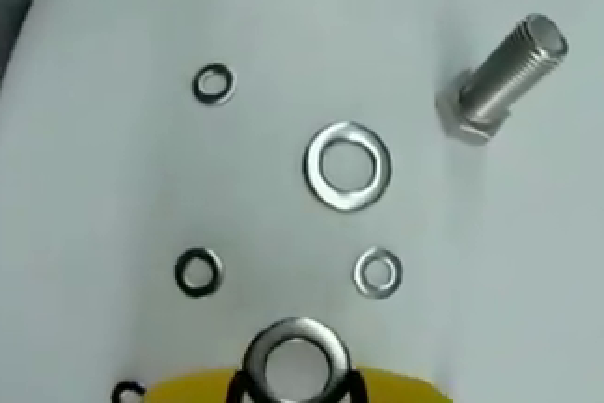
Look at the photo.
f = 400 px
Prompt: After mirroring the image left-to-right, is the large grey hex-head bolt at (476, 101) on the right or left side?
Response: left

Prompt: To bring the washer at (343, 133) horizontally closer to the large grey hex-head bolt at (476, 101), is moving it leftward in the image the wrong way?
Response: yes

